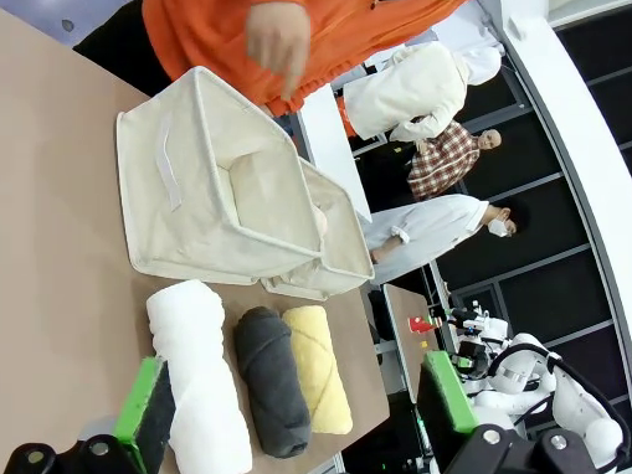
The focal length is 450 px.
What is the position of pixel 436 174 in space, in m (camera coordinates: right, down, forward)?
(0.939, -0.486, 3.399)

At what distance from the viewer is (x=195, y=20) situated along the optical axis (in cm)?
68.7

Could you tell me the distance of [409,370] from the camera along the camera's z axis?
2.080m

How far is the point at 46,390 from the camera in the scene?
0.322m

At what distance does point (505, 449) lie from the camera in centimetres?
9.7

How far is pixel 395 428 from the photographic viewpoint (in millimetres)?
1975

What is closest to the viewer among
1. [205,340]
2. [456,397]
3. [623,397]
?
[456,397]

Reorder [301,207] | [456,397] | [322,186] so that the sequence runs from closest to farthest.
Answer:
[456,397] → [301,207] → [322,186]

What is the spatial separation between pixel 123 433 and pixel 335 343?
0.899 metres

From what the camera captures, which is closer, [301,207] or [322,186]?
[301,207]

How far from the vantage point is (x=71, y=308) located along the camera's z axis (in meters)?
0.382

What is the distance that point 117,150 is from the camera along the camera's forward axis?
521 millimetres

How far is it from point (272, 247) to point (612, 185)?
433.5 cm

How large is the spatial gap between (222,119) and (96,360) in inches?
14.85

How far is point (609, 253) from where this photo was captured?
365.8 cm

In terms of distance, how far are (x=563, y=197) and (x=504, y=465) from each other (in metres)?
4.810

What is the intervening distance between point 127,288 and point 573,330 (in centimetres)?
457.6

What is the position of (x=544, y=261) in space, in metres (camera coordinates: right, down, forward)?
(2.352, 0.242, 4.224)

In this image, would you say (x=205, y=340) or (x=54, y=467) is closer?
(x=54, y=467)

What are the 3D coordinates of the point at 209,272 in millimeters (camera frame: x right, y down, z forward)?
(-141, 47, 581)

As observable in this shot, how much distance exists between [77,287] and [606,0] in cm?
526.7

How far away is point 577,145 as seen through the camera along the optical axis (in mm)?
3874

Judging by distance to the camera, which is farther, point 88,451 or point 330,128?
point 330,128
